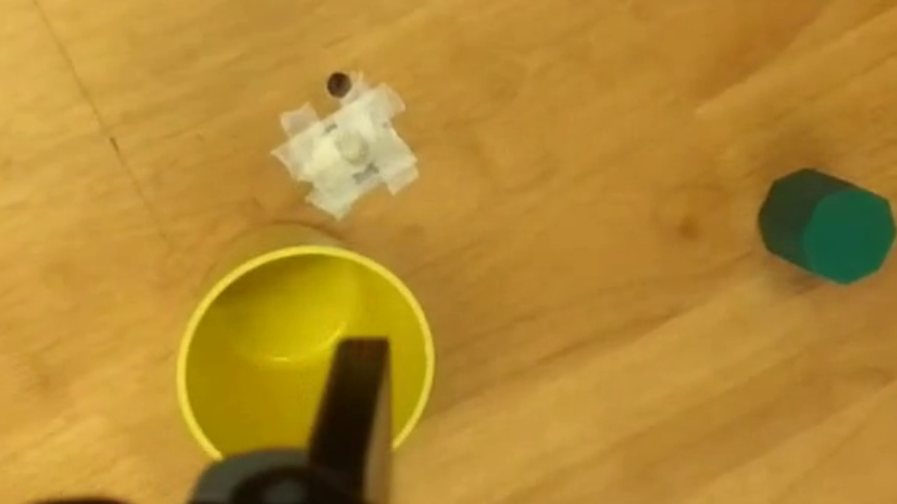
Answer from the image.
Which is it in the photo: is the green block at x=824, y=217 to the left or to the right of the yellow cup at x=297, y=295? right
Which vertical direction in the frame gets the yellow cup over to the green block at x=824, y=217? up
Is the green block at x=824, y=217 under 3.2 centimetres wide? no
